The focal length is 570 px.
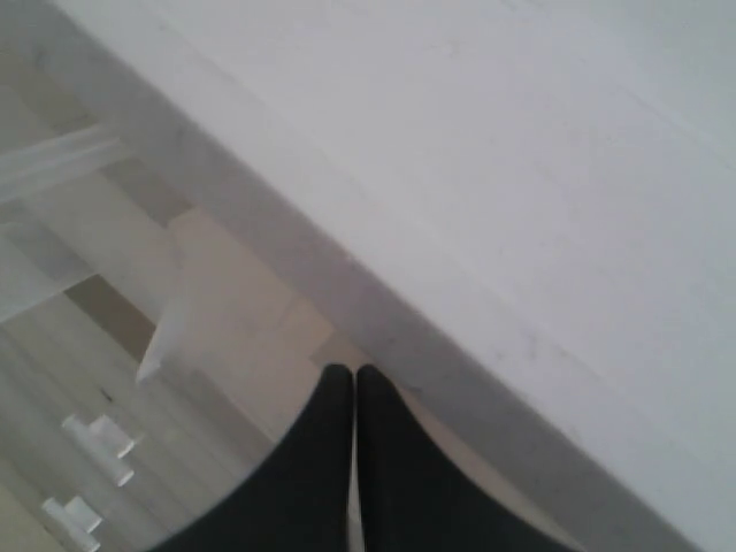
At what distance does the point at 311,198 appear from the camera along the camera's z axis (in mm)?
98

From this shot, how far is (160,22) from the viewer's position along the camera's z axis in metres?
0.11

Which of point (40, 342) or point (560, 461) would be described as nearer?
point (560, 461)

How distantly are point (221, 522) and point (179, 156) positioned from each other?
0.206 ft

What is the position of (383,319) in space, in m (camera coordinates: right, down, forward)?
(0.003, 0.011, 0.097)

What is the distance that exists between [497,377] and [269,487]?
0.136ft

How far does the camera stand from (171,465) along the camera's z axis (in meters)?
0.18

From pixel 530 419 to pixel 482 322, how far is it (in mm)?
17

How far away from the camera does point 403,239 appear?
10.2 cm

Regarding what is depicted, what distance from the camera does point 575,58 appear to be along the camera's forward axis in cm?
25.9

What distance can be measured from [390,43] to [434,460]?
5.26 inches

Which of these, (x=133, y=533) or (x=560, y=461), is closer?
(x=560, y=461)

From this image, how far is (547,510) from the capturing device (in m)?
0.10

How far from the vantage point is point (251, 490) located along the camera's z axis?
7.1cm

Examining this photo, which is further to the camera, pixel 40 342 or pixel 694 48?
pixel 694 48

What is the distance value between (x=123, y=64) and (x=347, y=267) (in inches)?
2.08

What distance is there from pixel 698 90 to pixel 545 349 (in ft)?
0.75

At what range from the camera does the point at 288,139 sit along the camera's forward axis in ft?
0.34

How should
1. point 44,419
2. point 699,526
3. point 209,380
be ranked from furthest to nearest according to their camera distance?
point 44,419 → point 209,380 → point 699,526

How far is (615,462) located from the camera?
0.09m

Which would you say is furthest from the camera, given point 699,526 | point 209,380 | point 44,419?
point 44,419

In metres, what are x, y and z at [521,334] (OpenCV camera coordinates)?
(0.028, 0.014, 0.102)

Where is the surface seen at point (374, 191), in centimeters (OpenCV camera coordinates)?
(0.1, -1.2, 10.8)
